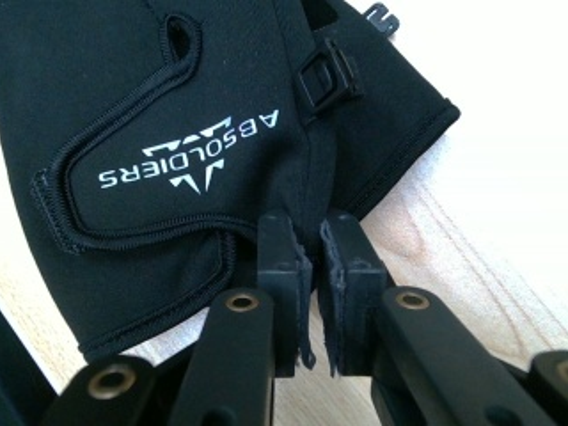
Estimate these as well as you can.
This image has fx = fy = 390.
**Compute the depth of pixel (174, 380) in camera coordinates. Tell me briefly.**
The camera is separated from pixel (174, 380) by 60 mm.

**Estimate how far from the lens pixel (50, 89) is. Tell me briefly.**
The range from the camera to pixel (50, 89) is 87 mm.

**Given pixel (323, 375) and pixel (203, 192), return the one closer to the camera. Tell me briefly.**
Of pixel (323, 375) and pixel (203, 192), the camera is closer to pixel (203, 192).

**Give me the range from the camera to pixel (288, 267). Tell me briefly.**
The distance from the camera to pixel (288, 267) is 71 mm.

**In three-dimensional space, how far apart are pixel (323, 375) and pixel (288, 267)? Tell me briefly.**
Taking depth into account, pixel (323, 375) and pixel (288, 267) are 60 mm apart.

**Let me know the depth of pixel (125, 144). Tell me briefly.**
The depth of pixel (125, 144) is 81 mm.

